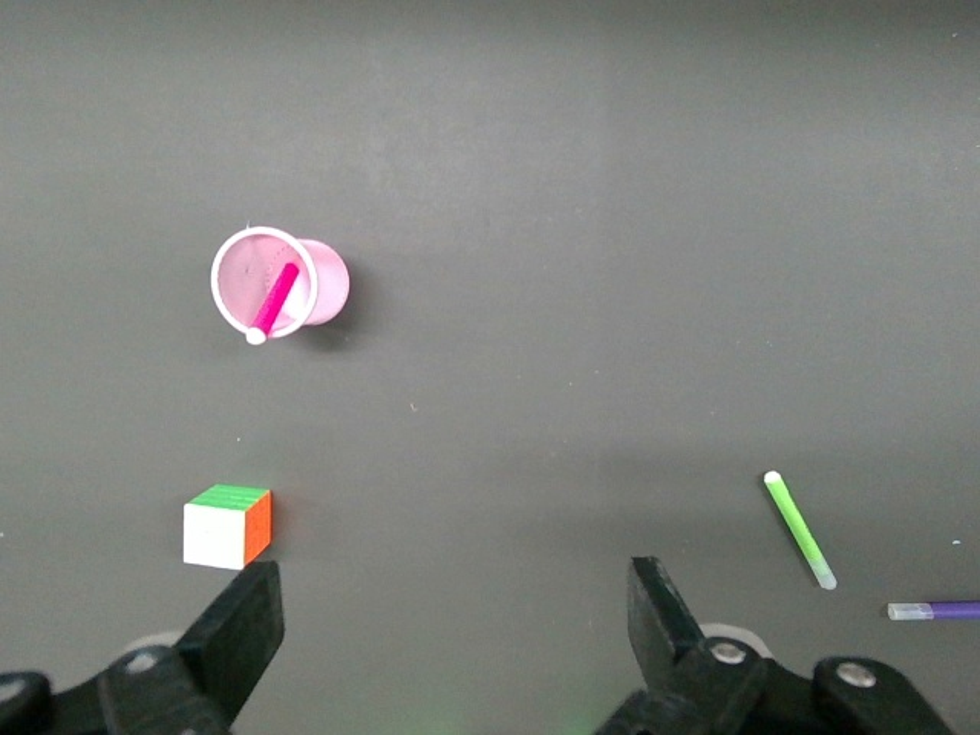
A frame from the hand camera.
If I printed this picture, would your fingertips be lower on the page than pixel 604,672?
No.
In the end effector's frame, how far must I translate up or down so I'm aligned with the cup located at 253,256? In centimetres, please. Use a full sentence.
For the arm to point straight at the cup located at 253,256, its up/down shift in the gripper's frame is 13.4 centimetres up.
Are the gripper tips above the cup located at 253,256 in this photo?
No.
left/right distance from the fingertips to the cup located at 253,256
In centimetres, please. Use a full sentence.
The side offset from the fingertips to the cup located at 253,256 works out to 20.3 centimetres left.
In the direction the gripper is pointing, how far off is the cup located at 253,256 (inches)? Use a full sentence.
The cup located at 253,256 lies ahead of the gripper tips, along the gripper axis, by 14.6 inches.
